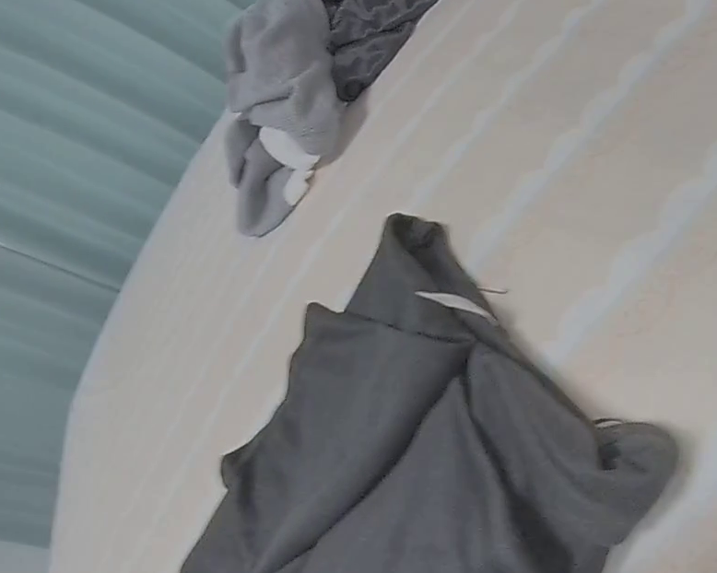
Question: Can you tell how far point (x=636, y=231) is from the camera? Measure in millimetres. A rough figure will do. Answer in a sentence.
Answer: The picture puts point (x=636, y=231) at a depth of 172 millimeters.

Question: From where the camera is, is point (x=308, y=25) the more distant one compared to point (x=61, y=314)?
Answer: No.

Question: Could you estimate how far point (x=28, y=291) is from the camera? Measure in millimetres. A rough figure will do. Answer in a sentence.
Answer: The distance between the camera and point (x=28, y=291) comes out to 1683 millimeters.

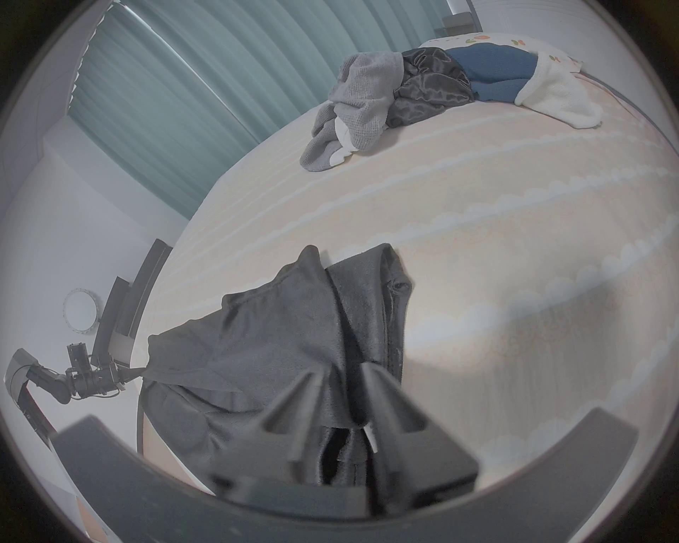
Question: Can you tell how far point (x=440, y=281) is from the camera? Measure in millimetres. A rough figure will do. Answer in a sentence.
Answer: The picture puts point (x=440, y=281) at a depth of 112 millimeters.

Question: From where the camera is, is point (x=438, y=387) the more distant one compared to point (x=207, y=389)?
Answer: No.

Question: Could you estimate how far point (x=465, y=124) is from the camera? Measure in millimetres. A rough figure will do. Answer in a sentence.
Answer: The distance between the camera and point (x=465, y=124) comes out to 173 millimeters.

